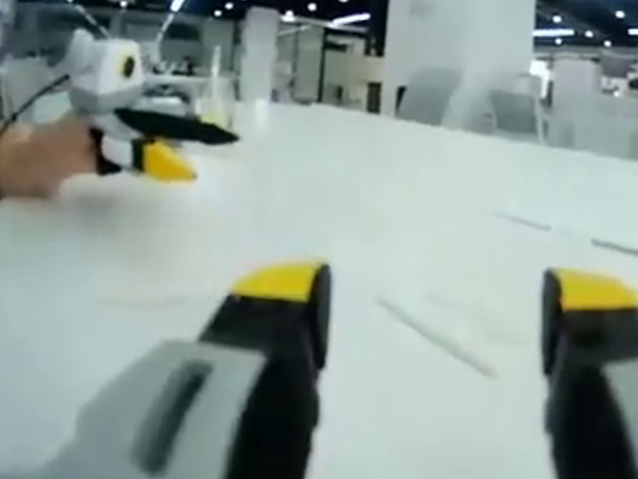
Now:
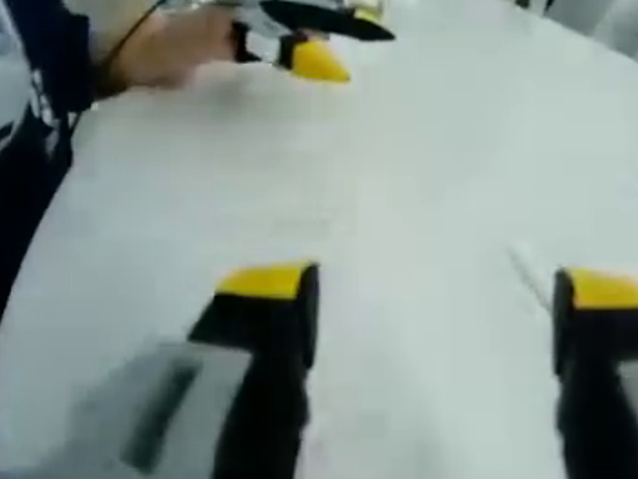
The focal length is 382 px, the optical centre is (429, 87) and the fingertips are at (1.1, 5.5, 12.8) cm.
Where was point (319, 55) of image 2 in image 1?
[169, 155]
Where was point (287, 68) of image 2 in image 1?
[141, 171]
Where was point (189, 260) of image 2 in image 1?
[81, 349]
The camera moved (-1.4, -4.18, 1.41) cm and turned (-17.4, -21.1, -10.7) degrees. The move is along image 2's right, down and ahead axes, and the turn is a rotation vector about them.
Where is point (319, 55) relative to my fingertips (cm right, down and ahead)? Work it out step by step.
Match in image 1: (169, 155)
Lens distortion: large, but it mostly cancels out here
With the camera's turn undone = (169, 155) rotated by (17.4, 21.1, 10.7) degrees = (342, 6)
Disparity in y = 6 - 55 = -49 px
Pixels from centre = 6 - 87 = -81 px
Depth = (focal length * move down - pixels from centre * move ahead) / disparity = (382 * (-4.18) - (-81) * 1.41) / (-49) = (-1596.76 - (-114.21)) / (-49) = -1482.55 / (-49) = 30.3 cm
Right of the camera: about -9.0 cm
Down from the camera: about -2.7 cm
Offset = (right, down, depth) - fingertips = (-9.0, -2.7, 30.3) - (1.1, 5.5, 12.8) = (-10.1, -8.2, 17.5) cm
Is that point where the fingertips would close? no
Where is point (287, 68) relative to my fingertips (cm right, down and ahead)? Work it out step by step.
Match in image 1: (141, 171)
Lens distortion: too large to triangulate
Depth: about 29.7 cm
Right of the camera: about -11.6 cm
Down from the camera: about -1.6 cm
Offset = (right, down, depth) - fingertips = (-11.6, -1.6, 29.7) - (1.1, 5.5, 12.8) = (-12.7, -7.1, 16.9) cm
Is that point where the fingertips would close? no
